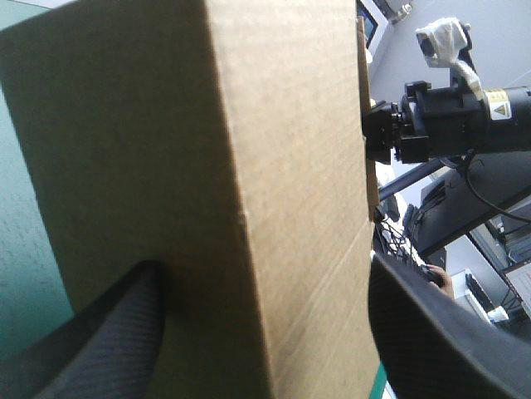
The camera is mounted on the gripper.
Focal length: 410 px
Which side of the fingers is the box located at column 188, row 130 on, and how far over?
Left: 1.9 cm.
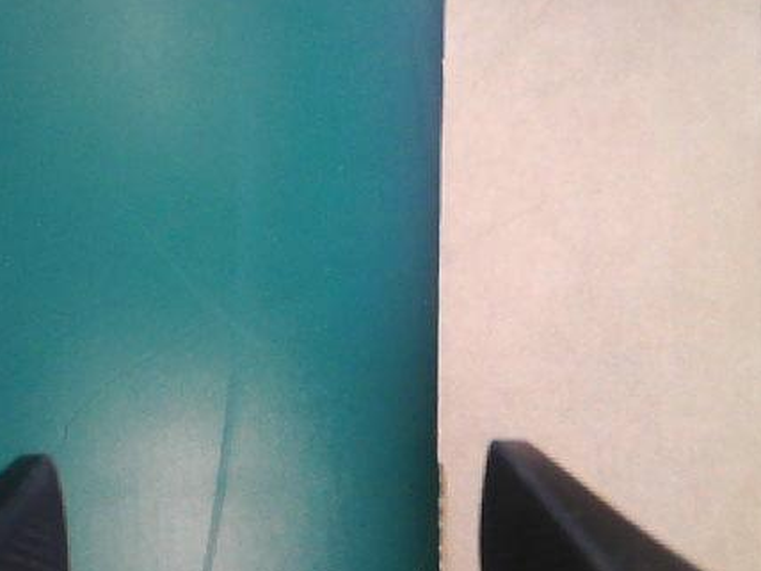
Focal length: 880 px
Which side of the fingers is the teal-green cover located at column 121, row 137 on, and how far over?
Left: 5.4 cm.
